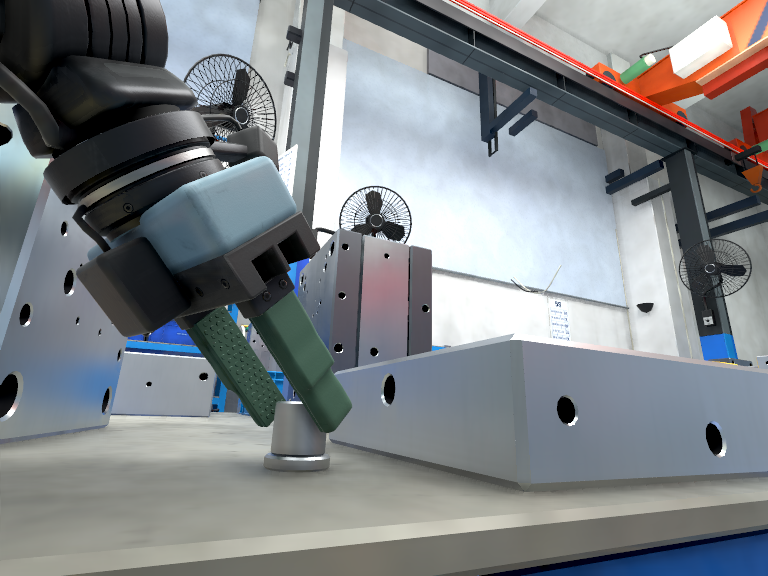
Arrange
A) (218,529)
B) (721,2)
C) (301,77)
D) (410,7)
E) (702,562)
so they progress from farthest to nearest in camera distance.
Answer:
(721,2) → (410,7) → (301,77) → (702,562) → (218,529)

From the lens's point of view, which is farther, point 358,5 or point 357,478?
point 358,5

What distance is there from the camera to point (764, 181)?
6.53m

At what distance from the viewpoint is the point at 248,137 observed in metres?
0.25

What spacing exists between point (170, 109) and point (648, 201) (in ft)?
23.11

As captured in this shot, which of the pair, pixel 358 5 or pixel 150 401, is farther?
pixel 358 5

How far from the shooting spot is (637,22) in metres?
6.39

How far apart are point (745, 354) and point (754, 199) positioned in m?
2.87

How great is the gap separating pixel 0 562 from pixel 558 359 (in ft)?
0.66

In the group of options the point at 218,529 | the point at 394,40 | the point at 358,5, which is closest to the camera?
the point at 218,529

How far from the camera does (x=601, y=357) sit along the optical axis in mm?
213

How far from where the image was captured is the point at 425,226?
4669 mm

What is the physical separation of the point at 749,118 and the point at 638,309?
4.22 meters

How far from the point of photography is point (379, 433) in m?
0.30

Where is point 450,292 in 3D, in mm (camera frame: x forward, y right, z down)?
(4624, 760, 51)

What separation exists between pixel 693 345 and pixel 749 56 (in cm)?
342.1

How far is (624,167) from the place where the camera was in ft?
20.76

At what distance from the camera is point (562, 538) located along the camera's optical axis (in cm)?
13.8

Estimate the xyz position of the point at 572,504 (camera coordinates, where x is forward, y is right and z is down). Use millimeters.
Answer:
(154, 72, 83)

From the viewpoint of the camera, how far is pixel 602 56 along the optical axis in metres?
6.91

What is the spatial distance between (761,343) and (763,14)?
5.86 metres

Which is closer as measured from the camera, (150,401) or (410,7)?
(150,401)

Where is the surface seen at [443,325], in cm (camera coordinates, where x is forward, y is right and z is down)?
(446.8, 65.7, 41.4)
